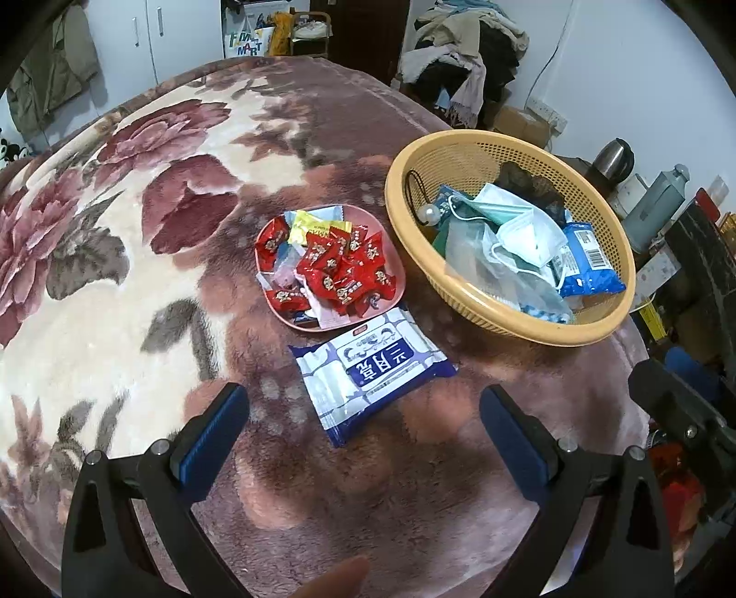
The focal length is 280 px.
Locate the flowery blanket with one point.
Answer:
[115,258]

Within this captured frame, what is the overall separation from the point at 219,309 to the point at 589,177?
1275 millimetres

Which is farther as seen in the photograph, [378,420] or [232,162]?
[232,162]

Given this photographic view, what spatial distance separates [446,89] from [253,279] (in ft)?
4.737

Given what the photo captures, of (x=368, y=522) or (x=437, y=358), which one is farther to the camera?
(x=437, y=358)

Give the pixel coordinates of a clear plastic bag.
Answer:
(479, 262)

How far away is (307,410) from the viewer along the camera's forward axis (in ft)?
0.717

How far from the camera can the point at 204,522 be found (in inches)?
5.81

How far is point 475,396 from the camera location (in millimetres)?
227

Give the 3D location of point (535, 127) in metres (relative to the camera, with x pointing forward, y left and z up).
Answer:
(0.968, -0.794, 0.851)

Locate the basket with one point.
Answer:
[488, 322]

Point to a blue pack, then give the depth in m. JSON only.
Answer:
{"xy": [589, 262], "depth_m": 0.214}

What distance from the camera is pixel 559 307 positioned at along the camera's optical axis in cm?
19.2

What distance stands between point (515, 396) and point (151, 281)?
39.2 centimetres

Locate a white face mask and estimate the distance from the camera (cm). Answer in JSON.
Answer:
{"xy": [529, 232], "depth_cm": 22.9}

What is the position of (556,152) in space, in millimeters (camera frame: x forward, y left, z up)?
(1048, -965, 787)

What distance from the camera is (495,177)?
313 mm

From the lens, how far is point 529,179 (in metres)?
0.267

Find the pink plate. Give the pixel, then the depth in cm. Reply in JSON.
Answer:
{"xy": [399, 295], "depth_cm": 26.8}

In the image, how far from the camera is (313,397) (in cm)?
21.6

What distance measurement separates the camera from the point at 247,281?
0.260 metres

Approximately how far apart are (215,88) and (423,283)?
852 mm

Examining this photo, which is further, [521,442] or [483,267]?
[483,267]
